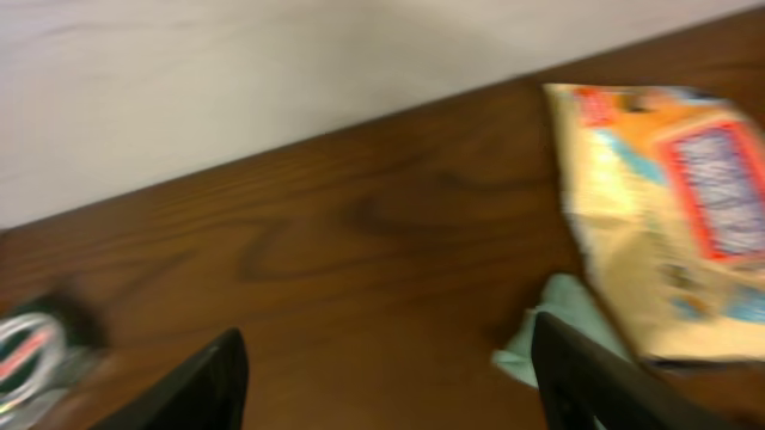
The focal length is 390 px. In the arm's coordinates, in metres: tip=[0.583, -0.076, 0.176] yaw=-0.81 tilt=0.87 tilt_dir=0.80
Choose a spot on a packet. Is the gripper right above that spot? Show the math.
Packet: pixel (662, 155)
Spot straight below the gripper: (390, 381)
Gap right in the picture ≈ 0.205 m
Gap up in the picture ≈ 0.156 m
Picture right, in the arm's axes = (cos(yaw), sin(yaw)) = (cos(-0.81), sin(-0.81)) = (0.689, -0.724)
Picture up, in the arm's axes = (-sin(yaw), cos(yaw)) = (0.724, 0.689)
Move = gap right * picture right + gap up * picture up = 0.205 * (0.689, -0.724) + 0.156 * (0.724, 0.689) = (0.254, -0.041) m
New position = tip + move = (0.583, -0.076) + (0.254, -0.041) = (0.837, -0.117) m
Distance to move = sqrt(0.254^2 + (-0.041)^2) = 0.257 m
Lined up (within 0.02 m)? 0.257 >= 0.02, so no
